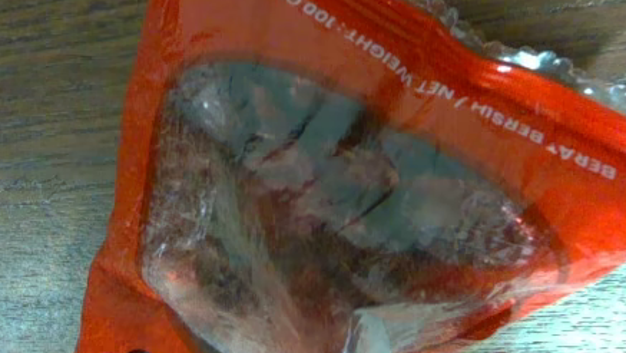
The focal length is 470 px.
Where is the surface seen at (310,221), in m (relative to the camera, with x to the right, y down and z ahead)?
(-0.001, 0.010, 0.106)

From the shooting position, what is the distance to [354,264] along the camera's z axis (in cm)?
10.5

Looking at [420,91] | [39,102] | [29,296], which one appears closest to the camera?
[420,91]

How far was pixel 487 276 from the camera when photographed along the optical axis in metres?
0.100

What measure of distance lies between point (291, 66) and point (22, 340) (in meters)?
0.129

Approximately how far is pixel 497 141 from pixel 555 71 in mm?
18

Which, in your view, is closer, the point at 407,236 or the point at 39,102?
the point at 407,236

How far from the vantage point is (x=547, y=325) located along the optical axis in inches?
4.52

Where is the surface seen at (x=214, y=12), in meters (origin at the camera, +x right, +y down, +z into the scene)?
(-0.021, -0.035, 0.103)

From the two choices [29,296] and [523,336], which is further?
[29,296]

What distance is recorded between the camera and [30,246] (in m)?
0.137

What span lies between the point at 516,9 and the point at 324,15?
0.039m

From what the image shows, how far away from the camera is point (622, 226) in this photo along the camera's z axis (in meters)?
0.095

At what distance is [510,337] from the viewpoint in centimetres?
11.8

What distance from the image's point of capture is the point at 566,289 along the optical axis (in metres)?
0.104

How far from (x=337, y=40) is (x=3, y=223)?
11.2 centimetres

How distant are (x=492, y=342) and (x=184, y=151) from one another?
93 millimetres

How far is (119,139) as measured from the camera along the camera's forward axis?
0.120 m

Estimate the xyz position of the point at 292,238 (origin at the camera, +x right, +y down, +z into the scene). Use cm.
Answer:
(-0.5, 1.5, 10.7)

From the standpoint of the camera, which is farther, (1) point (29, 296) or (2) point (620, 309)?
(1) point (29, 296)

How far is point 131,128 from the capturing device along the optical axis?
11.7cm

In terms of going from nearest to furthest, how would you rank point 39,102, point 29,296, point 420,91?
point 420,91, point 39,102, point 29,296
